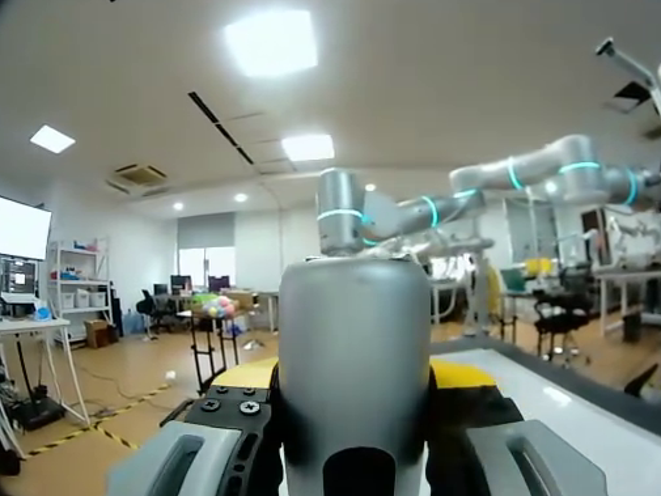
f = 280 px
From where this photo was taken, how far away is the spot at (377, 173)?
A. 4.18 meters
B. 2.42 meters
Answer:
A
Estimate the distance between the camera and the spot at (152, 266).
A. 4.96 meters
B. 0.69 meters
C. 1.33 meters
D. 2.57 meters
Answer:
A
So how far away from us is the spot at (401, 147) in this picture?
A. 6.90 meters
B. 1.72 meters
C. 0.86 meters
D. 3.44 meters
Answer:
D
How far is the spot at (334, 203) from me, looking through this camera?
A. 0.58 meters
B. 0.13 meters
C. 0.27 meters
Answer:
A
